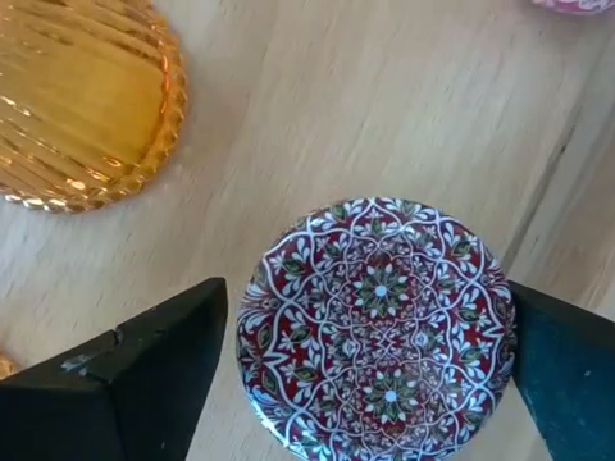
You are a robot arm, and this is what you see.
Please determine whether pixel (294, 35) is closer to the camera than pixel (374, 302). Return JSON.
=> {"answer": false}
pixel (173, 197) or pixel (559, 345) nearer to camera
Return JSON.
=> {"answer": "pixel (559, 345)"}
Pixel (265, 58): less than 20 centimetres from camera? Return JSON.
=> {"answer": true}
Tell me which of pixel (490, 69) and pixel (596, 164) sits nearer to the lens. Return JSON.
=> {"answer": "pixel (490, 69)"}
